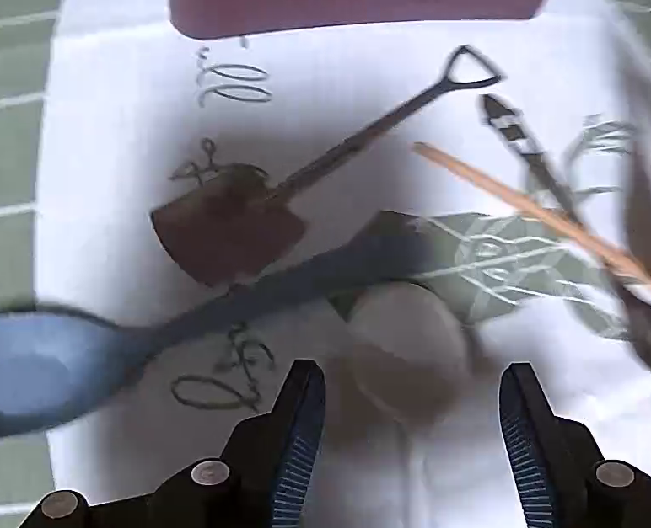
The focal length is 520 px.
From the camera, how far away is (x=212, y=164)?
170mm

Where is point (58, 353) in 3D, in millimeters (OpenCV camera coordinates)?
(-76, 25, 132)

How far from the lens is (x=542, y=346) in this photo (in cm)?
15.7

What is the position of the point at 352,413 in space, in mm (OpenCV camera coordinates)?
(7, 42, 142)

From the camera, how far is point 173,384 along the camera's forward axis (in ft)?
0.46

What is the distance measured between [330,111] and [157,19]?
0.285 feet

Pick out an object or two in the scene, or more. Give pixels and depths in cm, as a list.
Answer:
- white spoon [400,353]: 15.1 cm
- shovel-shaped spoon [256,210]: 16.5 cm
- blue spoon [29,370]: 13.1 cm
- chopstick [602,252]: 17.5 cm

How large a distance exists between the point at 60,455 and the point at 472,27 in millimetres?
234

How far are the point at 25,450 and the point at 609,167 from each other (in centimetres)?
23.7

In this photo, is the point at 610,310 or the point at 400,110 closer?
the point at 610,310

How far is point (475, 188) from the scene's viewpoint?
17.9cm

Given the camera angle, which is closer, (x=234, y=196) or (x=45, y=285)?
(x=45, y=285)

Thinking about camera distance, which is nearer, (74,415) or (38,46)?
(74,415)

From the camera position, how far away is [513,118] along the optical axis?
0.20 meters

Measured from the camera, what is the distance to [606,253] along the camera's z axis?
0.17 m

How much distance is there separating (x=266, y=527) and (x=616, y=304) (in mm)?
150

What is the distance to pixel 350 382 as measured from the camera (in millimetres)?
146

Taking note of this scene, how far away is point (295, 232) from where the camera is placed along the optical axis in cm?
16.4
